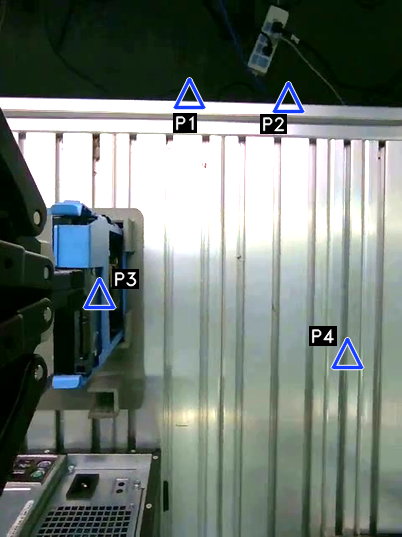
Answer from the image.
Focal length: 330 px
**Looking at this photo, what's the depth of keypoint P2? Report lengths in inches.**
46.7

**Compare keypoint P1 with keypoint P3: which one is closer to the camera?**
keypoint P3

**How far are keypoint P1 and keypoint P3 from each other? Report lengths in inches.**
44.3

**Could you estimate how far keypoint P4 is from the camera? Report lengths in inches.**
14.8

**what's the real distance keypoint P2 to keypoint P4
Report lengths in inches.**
42.8

